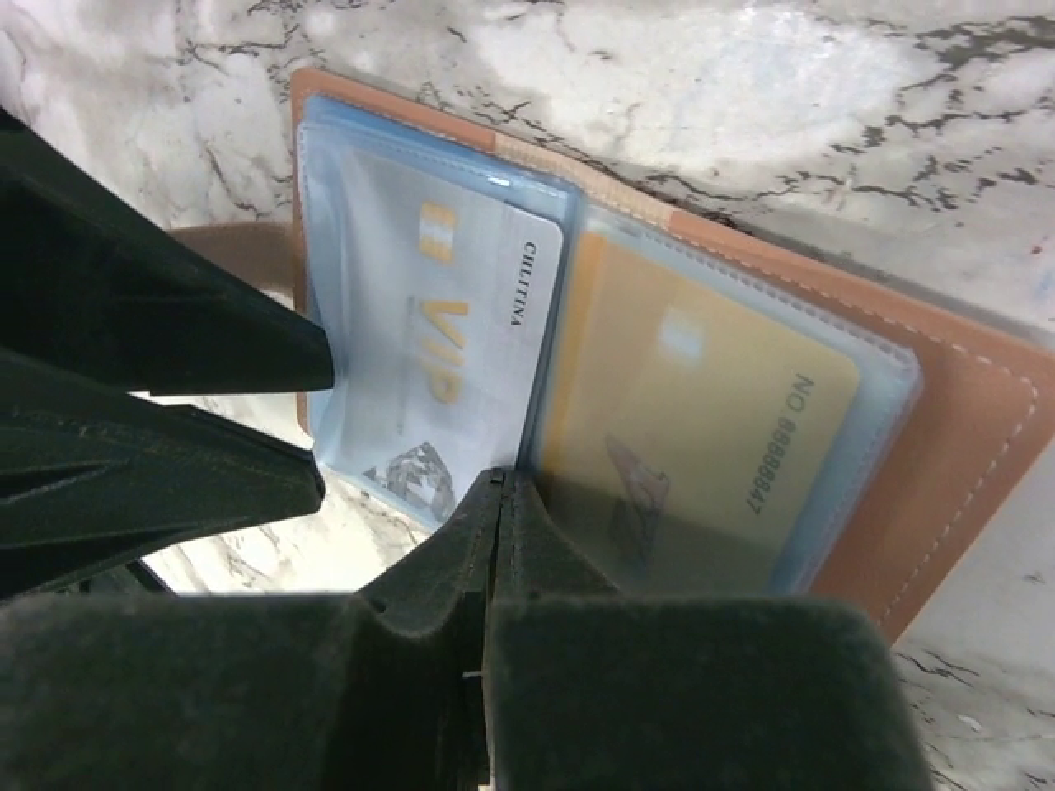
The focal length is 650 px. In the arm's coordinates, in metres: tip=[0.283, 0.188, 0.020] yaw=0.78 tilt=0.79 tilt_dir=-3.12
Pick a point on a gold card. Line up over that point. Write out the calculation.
Gold card: at (694, 412)
Where the gripper would land: (525, 473)
Offset right in the image ≈ 0.043 m
Offset up in the image ≈ 0.026 m
Image right, in the arm's axes = (cos(yaw), sin(yaw)) = (cos(0.78), sin(0.78)) = (0.711, 0.703)
Image up, in the arm's axes = (-sin(yaw), cos(yaw)) = (-0.703, 0.711)
Move = offset right * image right + offset up * image up = 0.043 * (0.711, 0.703) + 0.026 * (-0.703, 0.711) = (0.012, 0.049) m
Goal = tip + move = (0.283, 0.188) + (0.012, 0.049) = (0.295, 0.237) m
Distance to move = sqrt(0.012^2 + 0.049^2) = 0.050 m
Lined up before moving (within 0.02 m)? 0.050 >= 0.02, so no
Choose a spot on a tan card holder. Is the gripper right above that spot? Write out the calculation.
Tan card holder: at (979, 424)
Where the gripper would land: (525, 473)
Offset right in the image ≈ 0.085 m
Offset up in the image ≈ 0.032 m
Image right, in the arm's axes = (cos(yaw), sin(yaw)) = (cos(0.78), sin(0.78)) = (0.711, 0.703)
Image up, in the arm's axes = (-sin(yaw), cos(yaw)) = (-0.703, 0.711)
Move = offset right * image right + offset up * image up = 0.085 * (0.711, 0.703) + 0.032 * (-0.703, 0.711) = (0.038, 0.083) m
Goal = tip + move = (0.283, 0.188) + (0.038, 0.083) = (0.321, 0.271) m
Distance to move = sqrt(0.038^2 + 0.083^2) = 0.091 m
Lined up (within 0.02 m)? 0.091 >= 0.02, so no
